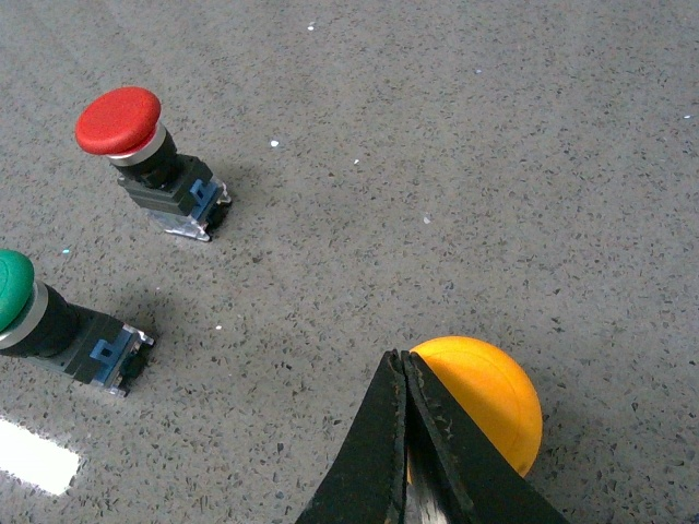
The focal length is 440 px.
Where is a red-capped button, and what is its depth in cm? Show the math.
Location: (120, 120)
Edge pixels: (75, 138), (160, 104)
Size in pixels = sqrt((160 - 75)^2 + (138 - 104)^2) = 92 px
Physical size ≈ 3.7 cm
Depth = focal length * physical size / size in pixels = 440 * 3.7 / 92 = 17.7 cm
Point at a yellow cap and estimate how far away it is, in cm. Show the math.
Location: (488, 384)
Edge pixels: (448, 336), (539, 444)
Size in pixels = sqrt((539 - 448)^2 + (444 - 336)^2) = 141 px
Physical size ≈ 3.2 cm
Depth = focal length * physical size / size in pixels = 440 * 3.2 / 141 = 10.0 cm
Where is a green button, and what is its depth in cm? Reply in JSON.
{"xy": [15, 266], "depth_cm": 15.1}
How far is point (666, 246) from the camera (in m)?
0.19
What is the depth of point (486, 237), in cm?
21.2
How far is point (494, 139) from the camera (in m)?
0.24
